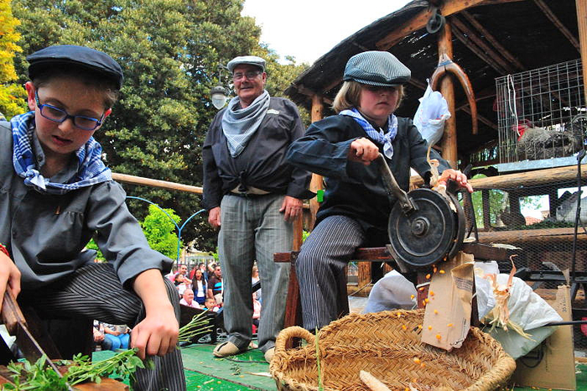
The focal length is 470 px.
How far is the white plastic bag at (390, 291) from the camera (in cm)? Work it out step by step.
Edges: (366, 301), (416, 301)
Real size ≈ 30.9 cm
Apparent size = 416 - 366 = 50 px
Distance from the camera = focal length × real size / apparent size = 470 × 30.9 / 50 = 290.5 cm
